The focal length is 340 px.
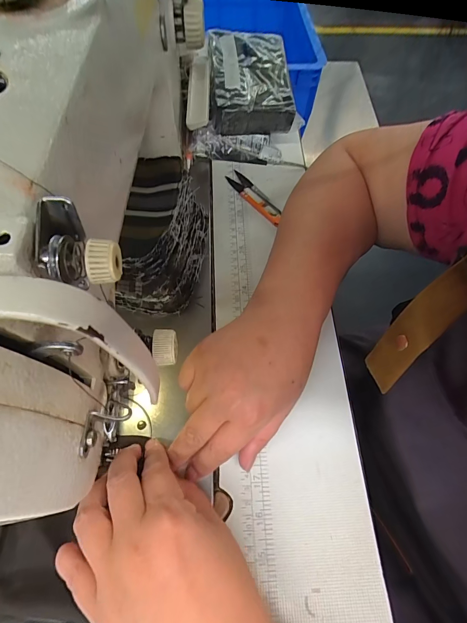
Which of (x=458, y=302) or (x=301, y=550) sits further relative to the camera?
(x=301, y=550)

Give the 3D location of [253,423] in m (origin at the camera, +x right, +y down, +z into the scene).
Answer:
(0.014, 0.076, 0.229)

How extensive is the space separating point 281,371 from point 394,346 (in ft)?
0.287

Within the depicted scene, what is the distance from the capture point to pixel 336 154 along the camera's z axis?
343 mm

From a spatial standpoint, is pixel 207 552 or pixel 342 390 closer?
pixel 207 552

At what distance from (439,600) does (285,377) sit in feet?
0.937

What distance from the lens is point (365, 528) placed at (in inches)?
10.31

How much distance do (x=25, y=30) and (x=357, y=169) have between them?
10.79 inches

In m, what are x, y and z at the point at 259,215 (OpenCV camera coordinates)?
(0.030, -0.112, 0.393)

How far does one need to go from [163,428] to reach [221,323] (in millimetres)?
112

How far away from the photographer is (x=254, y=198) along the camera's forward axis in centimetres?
39.7

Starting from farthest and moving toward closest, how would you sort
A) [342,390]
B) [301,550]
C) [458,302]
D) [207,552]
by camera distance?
1. [342,390]
2. [301,550]
3. [458,302]
4. [207,552]

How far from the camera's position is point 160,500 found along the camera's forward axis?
8.24 inches

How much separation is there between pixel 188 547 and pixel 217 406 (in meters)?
0.082

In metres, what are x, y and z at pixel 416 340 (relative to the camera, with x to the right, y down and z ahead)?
(0.127, 0.020, 0.234)

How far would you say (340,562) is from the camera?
25.1 centimetres

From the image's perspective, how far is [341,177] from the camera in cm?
32.3

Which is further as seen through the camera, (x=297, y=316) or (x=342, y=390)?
(x=342, y=390)

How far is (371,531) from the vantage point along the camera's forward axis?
261 millimetres

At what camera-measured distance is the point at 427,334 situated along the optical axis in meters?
0.230

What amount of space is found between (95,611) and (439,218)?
35.5cm

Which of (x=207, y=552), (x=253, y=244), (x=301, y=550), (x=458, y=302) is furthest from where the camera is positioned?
(x=253, y=244)

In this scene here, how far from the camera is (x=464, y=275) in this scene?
0.758 ft
